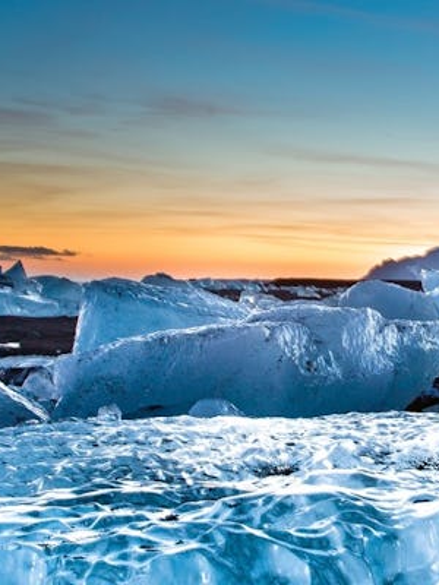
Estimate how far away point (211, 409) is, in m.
3.445
